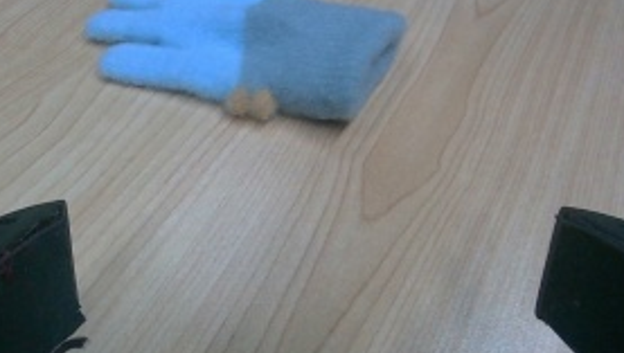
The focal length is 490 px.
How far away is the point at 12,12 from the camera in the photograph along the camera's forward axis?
8.61 inches

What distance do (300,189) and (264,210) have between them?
14 millimetres

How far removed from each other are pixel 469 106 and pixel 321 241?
0.084 meters

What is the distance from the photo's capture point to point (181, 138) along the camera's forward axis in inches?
6.70

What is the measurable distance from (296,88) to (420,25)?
0.081 meters

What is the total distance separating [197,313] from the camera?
4.99 inches

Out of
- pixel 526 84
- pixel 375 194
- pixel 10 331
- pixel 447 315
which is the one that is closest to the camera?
pixel 10 331

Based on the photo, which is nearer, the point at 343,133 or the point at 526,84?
the point at 343,133

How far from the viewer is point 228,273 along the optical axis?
0.445 ft

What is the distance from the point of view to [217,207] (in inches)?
5.93

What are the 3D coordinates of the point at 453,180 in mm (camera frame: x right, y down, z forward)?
(45, 2, 164)

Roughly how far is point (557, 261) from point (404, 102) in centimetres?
11.0

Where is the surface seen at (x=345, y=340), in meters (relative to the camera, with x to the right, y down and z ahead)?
(0.009, 0.042, 0.125)

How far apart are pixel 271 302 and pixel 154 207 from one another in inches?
1.93

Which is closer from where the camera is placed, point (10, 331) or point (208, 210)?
point (10, 331)

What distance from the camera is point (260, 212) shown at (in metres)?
0.151

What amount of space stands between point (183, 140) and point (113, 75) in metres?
0.046

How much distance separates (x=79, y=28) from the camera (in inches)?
8.37

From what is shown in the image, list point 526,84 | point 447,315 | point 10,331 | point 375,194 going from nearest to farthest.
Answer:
point 10,331, point 447,315, point 375,194, point 526,84

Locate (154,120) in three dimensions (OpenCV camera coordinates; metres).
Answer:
(-0.058, -0.020, 0.175)

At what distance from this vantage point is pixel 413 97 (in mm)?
191

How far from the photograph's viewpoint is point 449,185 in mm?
163

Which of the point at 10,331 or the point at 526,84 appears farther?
the point at 526,84
